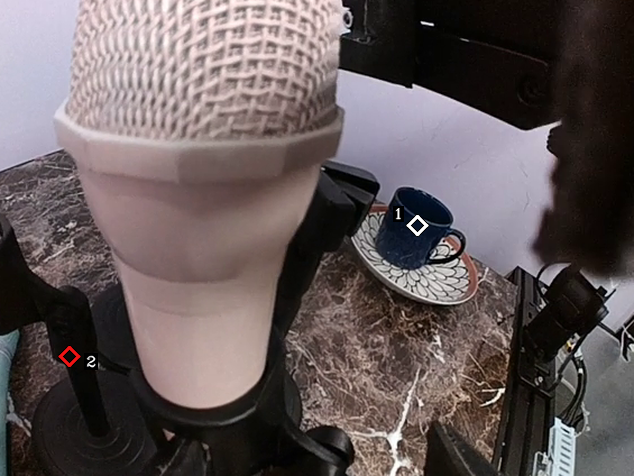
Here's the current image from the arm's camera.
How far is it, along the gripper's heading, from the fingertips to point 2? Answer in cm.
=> I'd say 5.6 cm.
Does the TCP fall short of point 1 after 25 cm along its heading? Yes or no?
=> Yes.
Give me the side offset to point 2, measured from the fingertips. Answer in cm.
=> About 11.5 cm to the left, I think.
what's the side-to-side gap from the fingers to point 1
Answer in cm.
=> 13.7 cm to the right, more or less.
